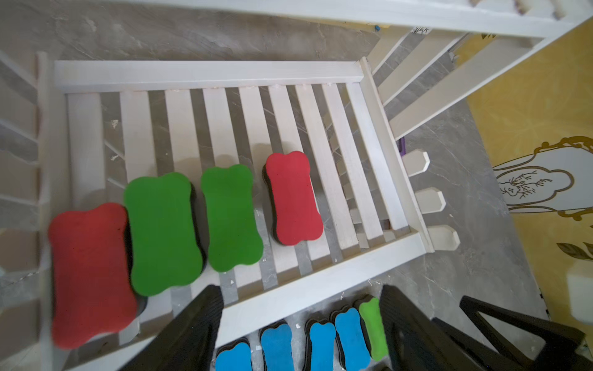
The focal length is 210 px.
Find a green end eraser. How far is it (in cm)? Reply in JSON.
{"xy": [235, 246], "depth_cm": 14.5}
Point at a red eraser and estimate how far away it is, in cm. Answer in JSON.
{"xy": [95, 299], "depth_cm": 11.5}
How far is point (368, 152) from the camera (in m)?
0.222
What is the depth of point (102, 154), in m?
0.152
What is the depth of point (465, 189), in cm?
45.0
